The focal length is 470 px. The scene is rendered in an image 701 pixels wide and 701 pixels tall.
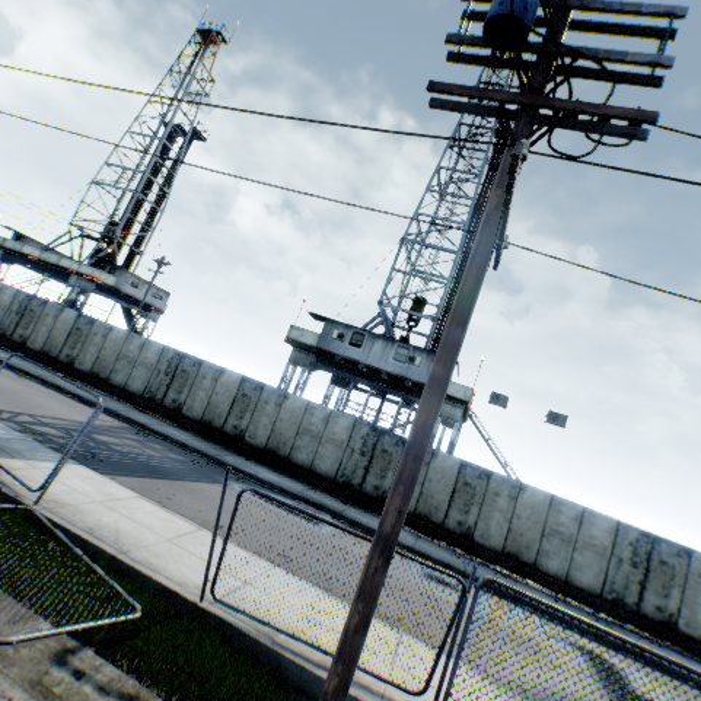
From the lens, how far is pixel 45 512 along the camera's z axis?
875 cm

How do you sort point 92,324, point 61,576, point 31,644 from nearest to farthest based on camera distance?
point 31,644
point 61,576
point 92,324

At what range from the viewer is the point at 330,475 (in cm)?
2122

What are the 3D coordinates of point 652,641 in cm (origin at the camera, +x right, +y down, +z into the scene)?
(1027, 983, 1664)

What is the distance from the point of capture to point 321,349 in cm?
2634

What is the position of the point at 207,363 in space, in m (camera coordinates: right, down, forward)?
(-7.24, 0.59, 23.77)

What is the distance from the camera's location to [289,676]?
7.17 meters

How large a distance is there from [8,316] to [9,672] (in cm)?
2844

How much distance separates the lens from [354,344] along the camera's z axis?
26.0 meters

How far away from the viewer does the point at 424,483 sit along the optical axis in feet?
66.5

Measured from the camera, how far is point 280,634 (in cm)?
775

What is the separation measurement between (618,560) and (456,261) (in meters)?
18.0

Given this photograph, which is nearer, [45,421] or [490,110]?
[490,110]

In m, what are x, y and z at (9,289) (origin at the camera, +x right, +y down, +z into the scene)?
(-20.49, -3.76, 27.81)

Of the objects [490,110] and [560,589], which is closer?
[490,110]

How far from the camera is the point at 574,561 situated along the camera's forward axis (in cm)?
1846

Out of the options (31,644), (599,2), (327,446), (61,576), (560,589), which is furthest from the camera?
(327,446)

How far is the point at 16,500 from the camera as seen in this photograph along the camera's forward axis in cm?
883

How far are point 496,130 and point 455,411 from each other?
788 inches

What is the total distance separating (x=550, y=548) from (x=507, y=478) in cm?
289

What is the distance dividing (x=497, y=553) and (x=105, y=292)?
38.5 m

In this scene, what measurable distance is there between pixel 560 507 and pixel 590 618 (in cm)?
371
